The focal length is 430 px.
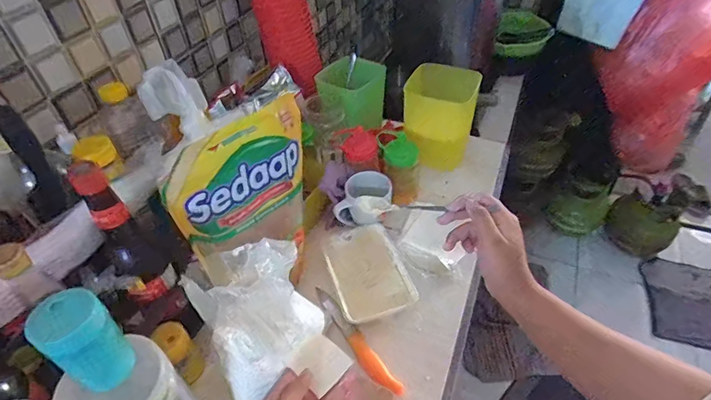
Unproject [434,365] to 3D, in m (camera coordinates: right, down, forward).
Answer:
(0.112, 0.233, 0.604)

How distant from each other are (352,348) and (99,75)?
524mm

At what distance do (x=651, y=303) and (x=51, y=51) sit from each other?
6.578 ft

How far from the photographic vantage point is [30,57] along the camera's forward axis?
0.525m

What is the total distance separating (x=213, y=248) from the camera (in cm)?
57.3

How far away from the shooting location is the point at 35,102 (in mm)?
543

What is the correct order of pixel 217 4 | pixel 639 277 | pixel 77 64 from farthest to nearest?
1. pixel 639 277
2. pixel 217 4
3. pixel 77 64

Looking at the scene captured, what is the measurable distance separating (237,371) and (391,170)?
40.9 centimetres

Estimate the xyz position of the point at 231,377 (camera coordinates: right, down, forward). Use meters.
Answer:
(-0.153, 0.220, 0.538)

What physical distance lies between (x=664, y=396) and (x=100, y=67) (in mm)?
766

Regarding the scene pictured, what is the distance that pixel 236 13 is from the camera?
2.731 feet

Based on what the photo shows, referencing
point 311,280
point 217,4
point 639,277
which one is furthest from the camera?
point 639,277

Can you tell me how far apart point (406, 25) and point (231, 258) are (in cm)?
108.9

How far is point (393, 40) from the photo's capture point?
1467mm

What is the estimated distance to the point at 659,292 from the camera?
1.723 m

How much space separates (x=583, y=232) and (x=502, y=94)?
2.749ft

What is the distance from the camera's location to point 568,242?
1.847 meters

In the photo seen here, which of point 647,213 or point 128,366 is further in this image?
point 647,213

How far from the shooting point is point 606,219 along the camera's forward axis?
185.9 cm

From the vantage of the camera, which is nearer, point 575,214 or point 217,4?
point 217,4

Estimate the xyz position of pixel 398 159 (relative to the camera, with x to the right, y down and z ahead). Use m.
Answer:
(0.078, -0.073, 0.771)

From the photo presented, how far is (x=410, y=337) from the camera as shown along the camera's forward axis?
62.7cm

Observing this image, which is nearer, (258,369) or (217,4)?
(258,369)
